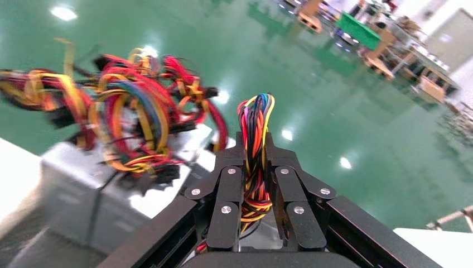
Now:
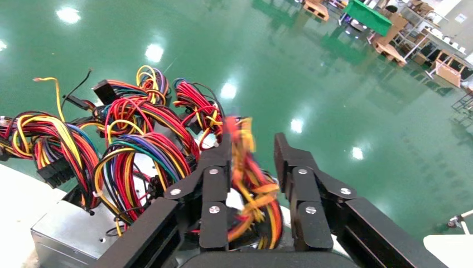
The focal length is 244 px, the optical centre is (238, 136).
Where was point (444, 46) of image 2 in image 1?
[429, 63]
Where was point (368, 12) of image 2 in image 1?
[359, 27]
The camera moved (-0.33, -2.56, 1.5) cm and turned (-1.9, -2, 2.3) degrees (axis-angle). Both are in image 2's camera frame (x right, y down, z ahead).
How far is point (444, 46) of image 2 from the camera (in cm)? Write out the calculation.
Same point in image 1: (429, 63)
Lens distortion: small
Without the rotation = (429, 63) rotated by (1.9, 2, -2.3) degrees = (442, 44)
Disparity in x = 442 - 444 = -2 px, too small to triangulate
Depth by eye ≈ 365.4 cm
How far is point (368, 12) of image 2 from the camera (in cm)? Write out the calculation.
Same point in image 1: (359, 27)
Lens distortion: small
Without the rotation = (359, 27) rotated by (1.9, 2, -2.3) degrees = (367, 10)
Disparity in y = 10 - 12 = -2 px, too small to triangulate
Depth by eye ≈ 309.6 cm
